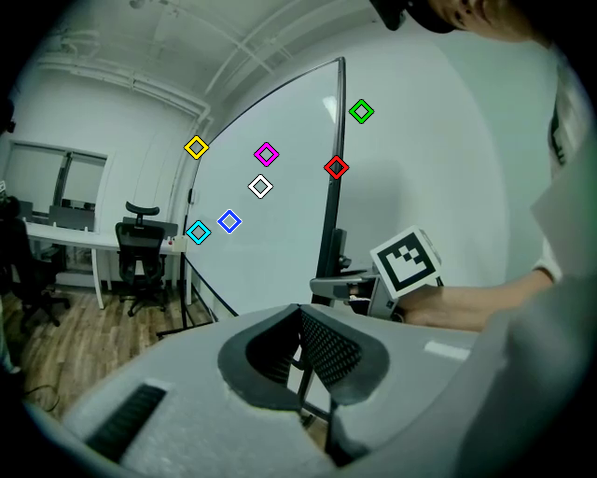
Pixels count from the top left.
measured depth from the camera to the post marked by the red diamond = 247 mm
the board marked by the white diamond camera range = 386 mm
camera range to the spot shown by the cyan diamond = 708 mm
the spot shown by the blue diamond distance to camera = 472 mm
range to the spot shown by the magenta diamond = 390 mm
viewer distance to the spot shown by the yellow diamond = 1827 mm
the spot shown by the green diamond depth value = 579 mm
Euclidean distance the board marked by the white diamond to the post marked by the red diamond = 228 mm
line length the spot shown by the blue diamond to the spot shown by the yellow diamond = 2474 mm
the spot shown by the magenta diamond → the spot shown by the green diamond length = 638 mm
